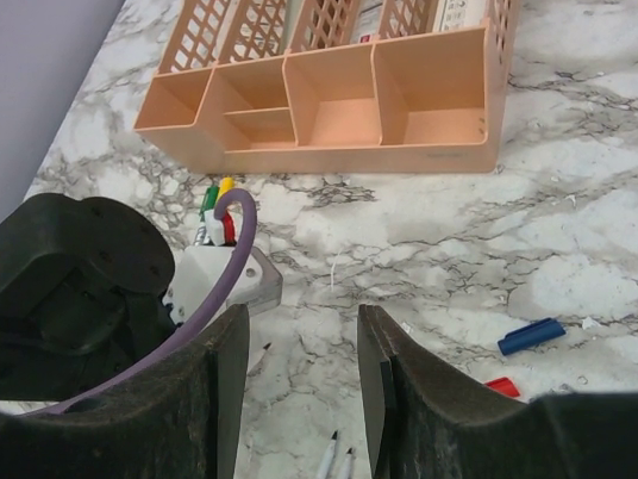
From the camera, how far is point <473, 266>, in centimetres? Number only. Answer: 34.6
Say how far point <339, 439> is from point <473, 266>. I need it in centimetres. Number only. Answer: 16.2
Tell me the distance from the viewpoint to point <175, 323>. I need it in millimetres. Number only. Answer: 312
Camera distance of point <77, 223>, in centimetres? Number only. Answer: 20.4
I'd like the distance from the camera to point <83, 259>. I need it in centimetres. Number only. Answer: 19.4
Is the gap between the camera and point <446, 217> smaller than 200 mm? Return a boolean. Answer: false
